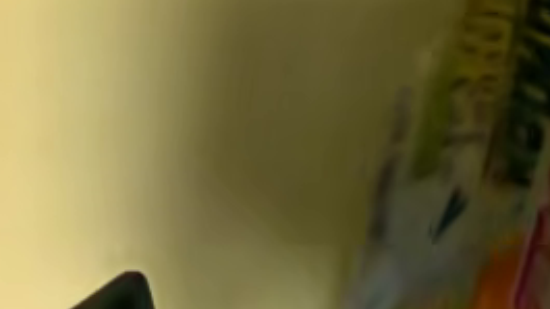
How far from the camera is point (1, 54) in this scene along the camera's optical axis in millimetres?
126

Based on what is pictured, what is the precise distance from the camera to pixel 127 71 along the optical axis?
0.124m

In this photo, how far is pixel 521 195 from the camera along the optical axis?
3.92 inches

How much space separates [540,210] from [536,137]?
0.011 metres

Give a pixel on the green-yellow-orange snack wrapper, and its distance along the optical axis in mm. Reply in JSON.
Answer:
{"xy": [534, 129], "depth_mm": 99}

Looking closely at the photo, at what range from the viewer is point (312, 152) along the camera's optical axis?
0.401 feet

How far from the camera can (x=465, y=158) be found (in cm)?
10.3

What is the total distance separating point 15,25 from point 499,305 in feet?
0.313

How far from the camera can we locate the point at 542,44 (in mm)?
99

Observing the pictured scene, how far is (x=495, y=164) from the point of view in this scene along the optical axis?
0.101 metres

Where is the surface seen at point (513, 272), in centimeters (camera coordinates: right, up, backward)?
(3.6, -1.8, -10.0)

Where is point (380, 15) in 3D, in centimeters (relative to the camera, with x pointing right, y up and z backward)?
(1.9, 2.5, -11.9)

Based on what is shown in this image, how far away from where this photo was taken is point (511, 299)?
0.100m

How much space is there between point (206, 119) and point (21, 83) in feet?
0.110
